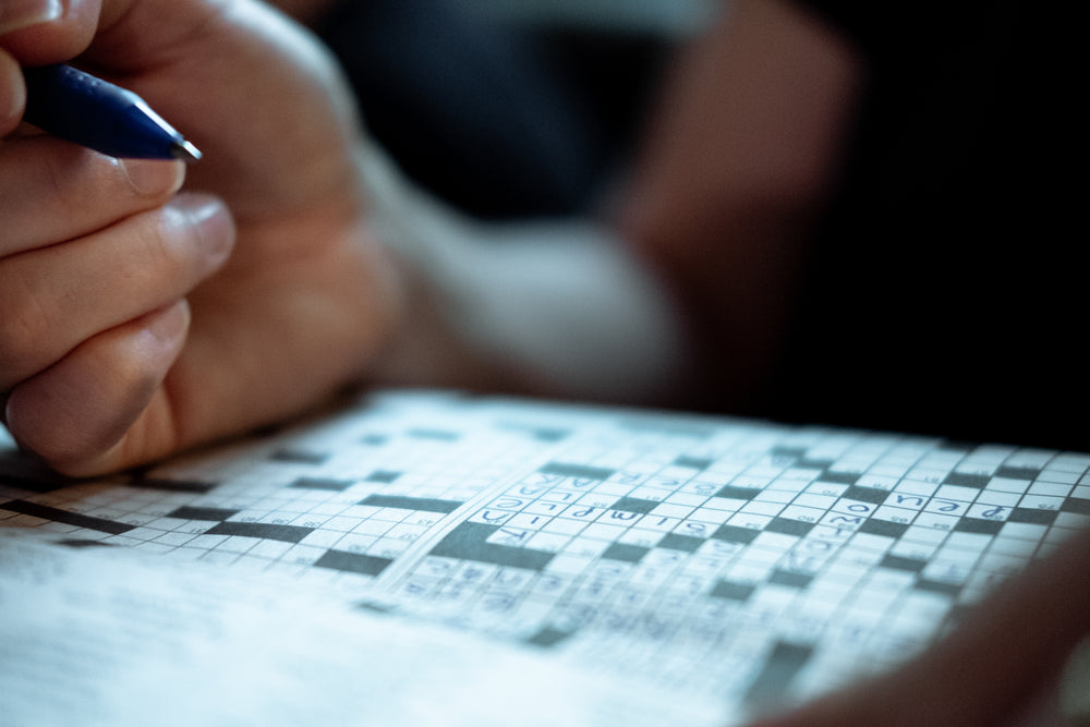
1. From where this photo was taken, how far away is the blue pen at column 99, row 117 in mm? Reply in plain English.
Somewhere near 235 mm.
